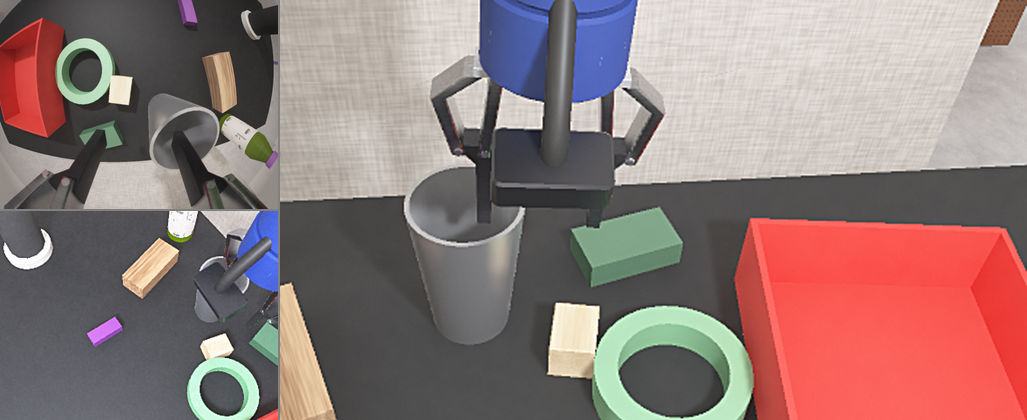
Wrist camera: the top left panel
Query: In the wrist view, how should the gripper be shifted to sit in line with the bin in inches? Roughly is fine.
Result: Left 11 inches, up 3 inches.
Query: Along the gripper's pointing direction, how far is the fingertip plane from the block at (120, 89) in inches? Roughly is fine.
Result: About 3 inches.
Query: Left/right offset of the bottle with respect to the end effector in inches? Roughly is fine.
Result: Right 8 inches.
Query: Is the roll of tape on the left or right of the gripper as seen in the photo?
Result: Left.
